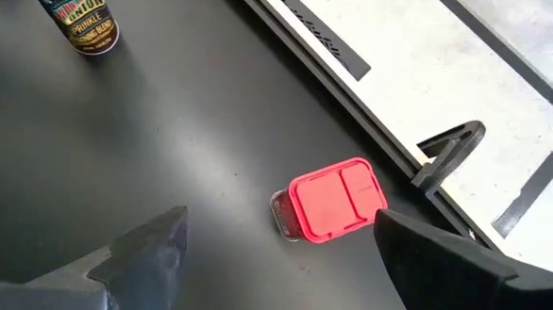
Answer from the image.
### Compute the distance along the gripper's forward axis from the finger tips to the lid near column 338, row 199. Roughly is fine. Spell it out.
ten centimetres

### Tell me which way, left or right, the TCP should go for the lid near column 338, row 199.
right

